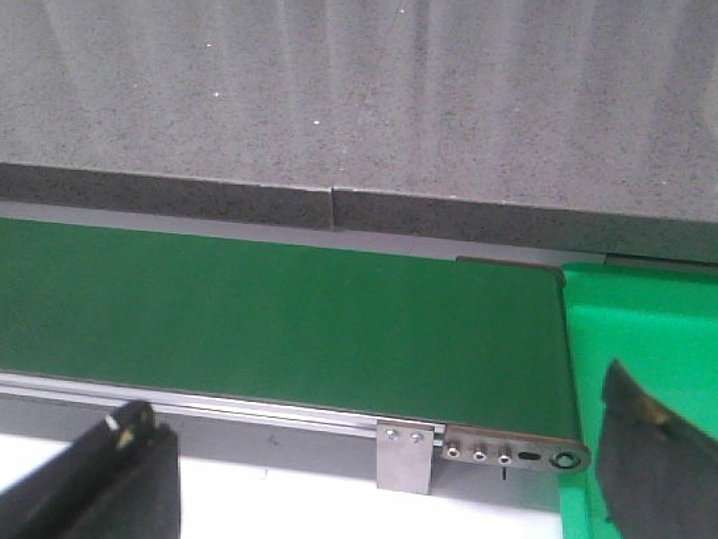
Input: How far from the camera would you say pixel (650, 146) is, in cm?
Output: Its depth is about 56.9 cm.
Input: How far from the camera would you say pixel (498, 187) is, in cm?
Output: Its depth is about 51.7 cm.
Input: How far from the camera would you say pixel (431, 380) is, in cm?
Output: Its depth is about 39.8 cm.
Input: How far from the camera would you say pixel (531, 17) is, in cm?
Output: Its depth is about 82.8 cm.
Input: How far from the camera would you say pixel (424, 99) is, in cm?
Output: Its depth is about 64.4 cm.
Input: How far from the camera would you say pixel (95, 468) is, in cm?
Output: Its depth is about 9.0 cm.
